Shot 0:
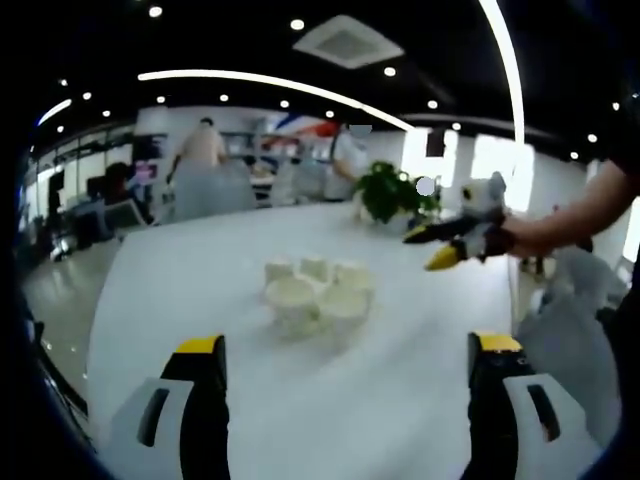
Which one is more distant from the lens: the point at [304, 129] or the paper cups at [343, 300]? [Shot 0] point at [304, 129]
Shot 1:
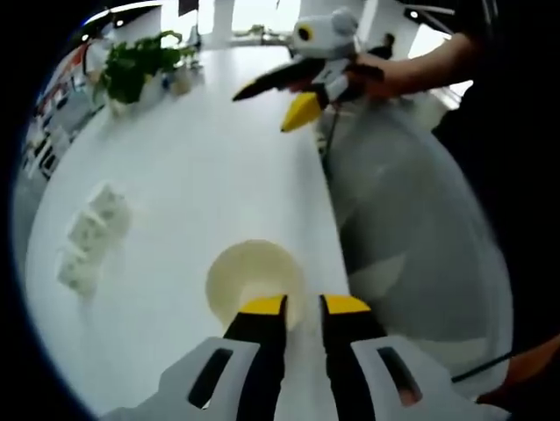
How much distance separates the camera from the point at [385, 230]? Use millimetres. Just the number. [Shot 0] 963
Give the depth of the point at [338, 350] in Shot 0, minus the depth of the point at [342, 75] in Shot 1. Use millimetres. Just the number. 149
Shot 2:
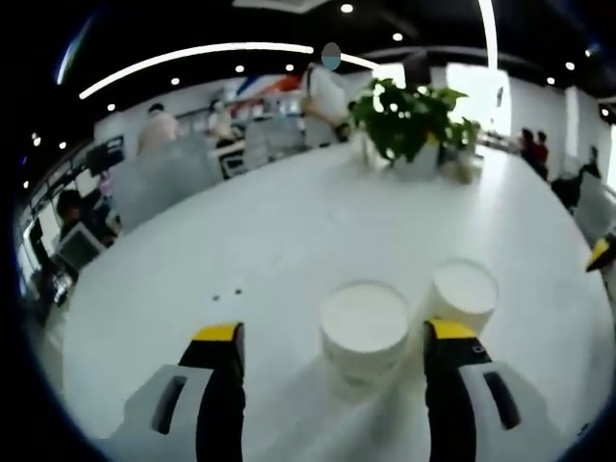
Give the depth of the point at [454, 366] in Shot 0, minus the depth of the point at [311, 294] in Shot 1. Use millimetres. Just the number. 61
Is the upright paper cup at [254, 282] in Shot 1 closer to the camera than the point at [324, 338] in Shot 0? yes
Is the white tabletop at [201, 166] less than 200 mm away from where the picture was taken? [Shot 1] no
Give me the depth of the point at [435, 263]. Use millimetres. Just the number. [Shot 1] 150
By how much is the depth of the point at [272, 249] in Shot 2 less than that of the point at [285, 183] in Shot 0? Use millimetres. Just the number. 2044
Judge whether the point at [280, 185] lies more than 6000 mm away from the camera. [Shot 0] no
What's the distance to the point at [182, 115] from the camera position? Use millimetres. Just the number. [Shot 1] 421
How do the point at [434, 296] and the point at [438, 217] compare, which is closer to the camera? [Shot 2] point at [434, 296]
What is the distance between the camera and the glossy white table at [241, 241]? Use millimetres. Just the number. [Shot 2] 341
